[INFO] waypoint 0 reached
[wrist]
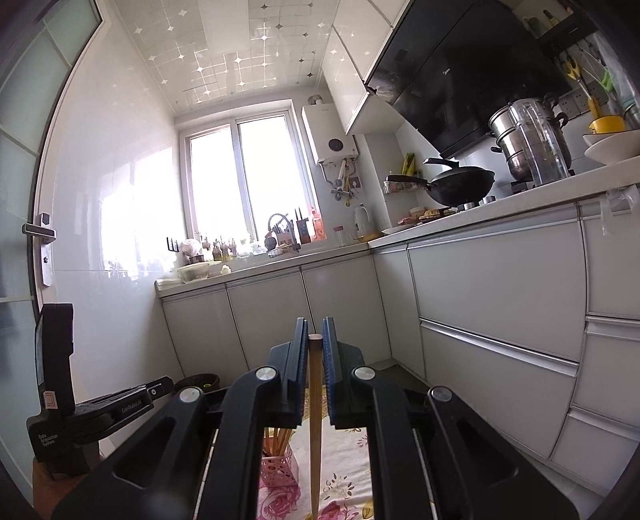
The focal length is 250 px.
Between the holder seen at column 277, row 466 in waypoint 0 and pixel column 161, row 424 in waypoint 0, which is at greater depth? holder seen at column 277, row 466 in waypoint 0
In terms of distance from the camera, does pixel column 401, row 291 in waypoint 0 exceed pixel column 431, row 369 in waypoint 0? Yep
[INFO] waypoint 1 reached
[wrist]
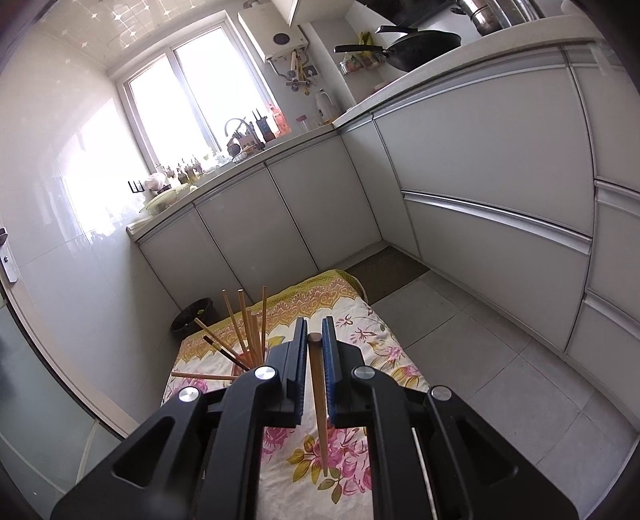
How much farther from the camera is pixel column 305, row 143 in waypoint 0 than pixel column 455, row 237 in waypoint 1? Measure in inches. 46.6
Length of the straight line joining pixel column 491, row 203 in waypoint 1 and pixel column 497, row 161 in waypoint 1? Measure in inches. 4.6
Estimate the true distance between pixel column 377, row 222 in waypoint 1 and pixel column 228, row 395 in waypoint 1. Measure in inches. 52.6
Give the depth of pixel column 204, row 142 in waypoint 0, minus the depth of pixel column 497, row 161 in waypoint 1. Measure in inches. 59.7
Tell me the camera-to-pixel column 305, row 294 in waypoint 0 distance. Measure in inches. 50.5
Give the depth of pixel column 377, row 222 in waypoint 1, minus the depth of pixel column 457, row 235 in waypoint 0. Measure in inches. 26.7
